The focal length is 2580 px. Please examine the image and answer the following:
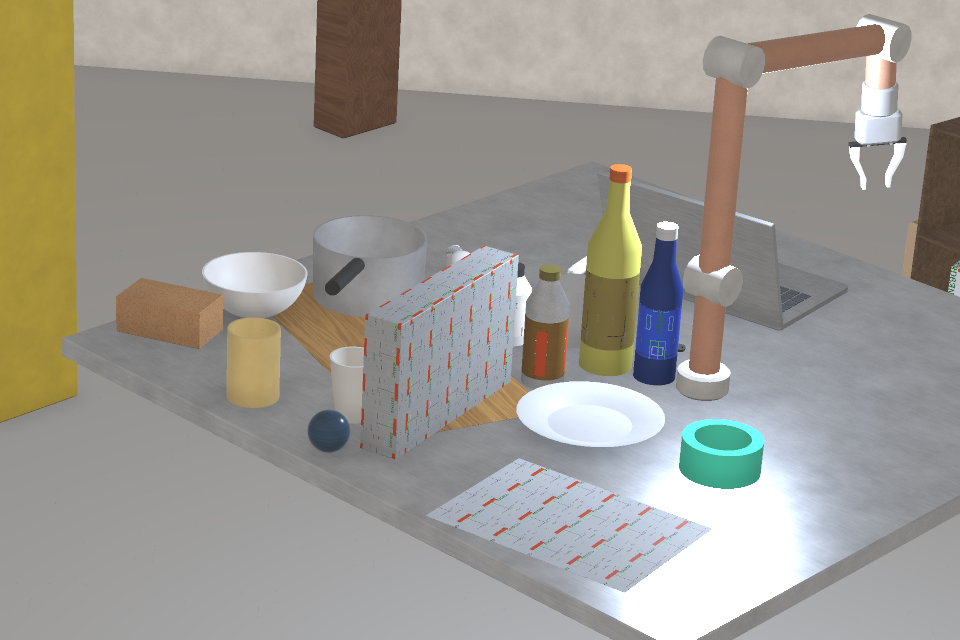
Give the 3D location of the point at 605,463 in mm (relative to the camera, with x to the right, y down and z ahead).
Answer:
(166, 190, 3414)

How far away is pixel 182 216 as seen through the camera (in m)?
5.961

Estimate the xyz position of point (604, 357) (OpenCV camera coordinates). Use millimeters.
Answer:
(176, 53, 3652)

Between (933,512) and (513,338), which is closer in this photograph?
(933,512)

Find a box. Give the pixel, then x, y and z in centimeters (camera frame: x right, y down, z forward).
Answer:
(169,313), at (-44.1, -0.9, 366.8)

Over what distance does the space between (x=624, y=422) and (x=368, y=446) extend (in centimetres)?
36.3

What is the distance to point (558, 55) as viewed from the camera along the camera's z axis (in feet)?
22.304

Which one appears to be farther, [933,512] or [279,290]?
[279,290]

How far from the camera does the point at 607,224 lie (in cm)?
359.2

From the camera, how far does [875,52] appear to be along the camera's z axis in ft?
12.044

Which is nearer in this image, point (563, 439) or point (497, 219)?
point (563, 439)

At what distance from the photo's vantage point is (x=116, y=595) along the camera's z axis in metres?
4.380

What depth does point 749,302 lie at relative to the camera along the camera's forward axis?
3.843m

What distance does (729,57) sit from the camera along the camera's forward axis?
134.25 inches

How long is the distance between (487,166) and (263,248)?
2.571 ft

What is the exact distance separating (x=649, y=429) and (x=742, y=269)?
427mm

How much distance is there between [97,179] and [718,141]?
2.952m

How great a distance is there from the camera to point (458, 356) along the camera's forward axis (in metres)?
3.469
